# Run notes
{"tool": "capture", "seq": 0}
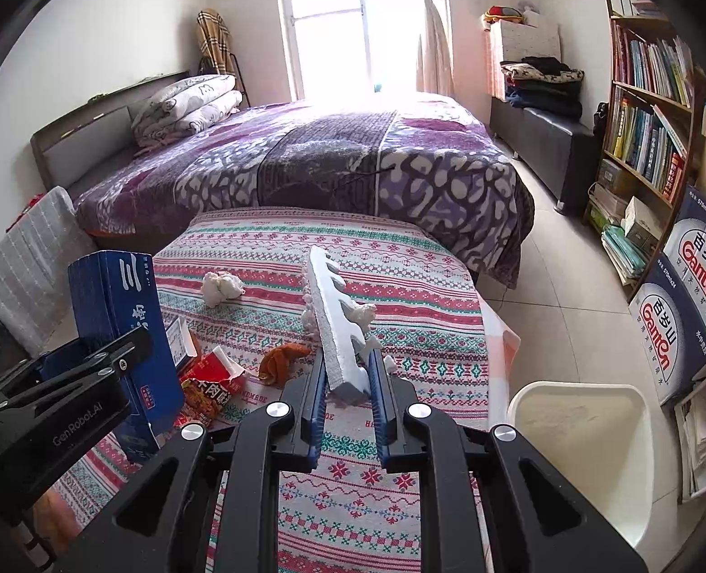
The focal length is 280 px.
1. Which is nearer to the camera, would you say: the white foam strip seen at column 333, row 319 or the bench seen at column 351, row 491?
white foam strip
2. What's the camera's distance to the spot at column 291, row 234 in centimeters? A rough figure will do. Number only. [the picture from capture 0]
45
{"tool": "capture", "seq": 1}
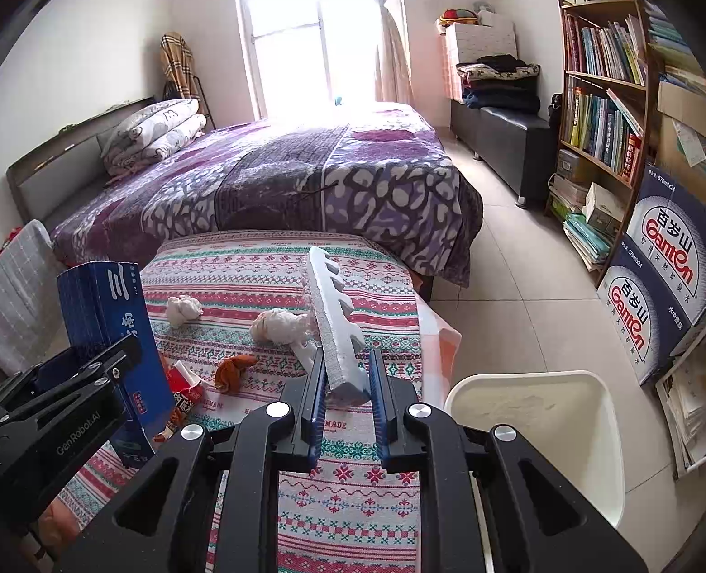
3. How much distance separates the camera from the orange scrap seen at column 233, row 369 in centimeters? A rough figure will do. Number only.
28
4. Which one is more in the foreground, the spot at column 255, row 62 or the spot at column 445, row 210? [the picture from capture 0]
spot at column 445, row 210
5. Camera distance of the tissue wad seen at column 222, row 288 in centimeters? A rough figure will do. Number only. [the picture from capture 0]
34
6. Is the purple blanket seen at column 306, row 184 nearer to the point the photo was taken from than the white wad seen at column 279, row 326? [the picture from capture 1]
no
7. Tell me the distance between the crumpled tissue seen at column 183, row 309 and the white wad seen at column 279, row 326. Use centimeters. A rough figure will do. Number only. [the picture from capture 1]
17
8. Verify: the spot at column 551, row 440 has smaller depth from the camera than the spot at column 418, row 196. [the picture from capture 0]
yes
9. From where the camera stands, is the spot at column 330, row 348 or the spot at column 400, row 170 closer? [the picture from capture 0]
spot at column 330, row 348
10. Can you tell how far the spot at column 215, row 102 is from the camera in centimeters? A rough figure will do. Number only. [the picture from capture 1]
205
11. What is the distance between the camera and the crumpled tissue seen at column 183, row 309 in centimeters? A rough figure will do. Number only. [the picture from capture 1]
35
